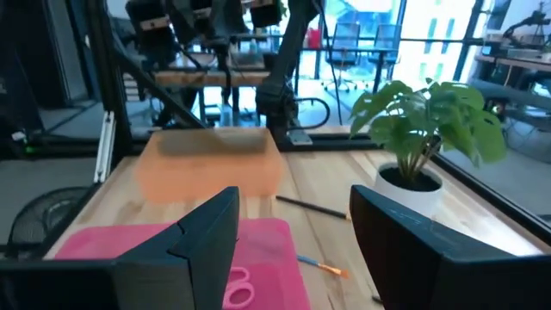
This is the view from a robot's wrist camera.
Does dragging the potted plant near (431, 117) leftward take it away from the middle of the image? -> no
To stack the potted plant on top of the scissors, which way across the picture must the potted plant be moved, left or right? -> left
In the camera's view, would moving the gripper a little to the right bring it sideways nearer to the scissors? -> no
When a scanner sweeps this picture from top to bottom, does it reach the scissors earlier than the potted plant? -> no
